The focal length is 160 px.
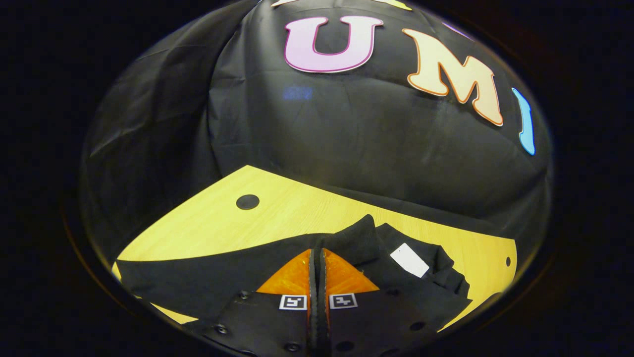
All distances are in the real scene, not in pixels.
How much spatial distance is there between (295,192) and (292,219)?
3.87 inches

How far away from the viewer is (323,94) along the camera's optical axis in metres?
0.356

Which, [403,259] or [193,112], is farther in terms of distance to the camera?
[193,112]

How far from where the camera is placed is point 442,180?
1.181ft

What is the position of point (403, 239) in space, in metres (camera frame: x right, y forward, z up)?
(0.170, 0.263, -0.095)

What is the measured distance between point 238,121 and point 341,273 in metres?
0.591

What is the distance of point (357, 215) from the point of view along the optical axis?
1.088ft

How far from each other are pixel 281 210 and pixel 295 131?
10.95 inches

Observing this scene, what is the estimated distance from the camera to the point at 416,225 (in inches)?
12.24

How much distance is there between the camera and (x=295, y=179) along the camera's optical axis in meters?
0.541

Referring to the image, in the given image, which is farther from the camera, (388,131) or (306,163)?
(306,163)

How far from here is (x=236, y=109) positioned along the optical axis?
0.454 metres

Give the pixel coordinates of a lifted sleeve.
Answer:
[354,238]

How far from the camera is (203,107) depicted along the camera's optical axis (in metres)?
0.458

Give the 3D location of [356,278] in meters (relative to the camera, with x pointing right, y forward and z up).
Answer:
(0.028, 0.090, -0.061)

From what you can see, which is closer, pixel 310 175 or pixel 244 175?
pixel 244 175

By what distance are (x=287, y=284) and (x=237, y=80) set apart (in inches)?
25.13

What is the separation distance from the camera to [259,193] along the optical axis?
1.161ft
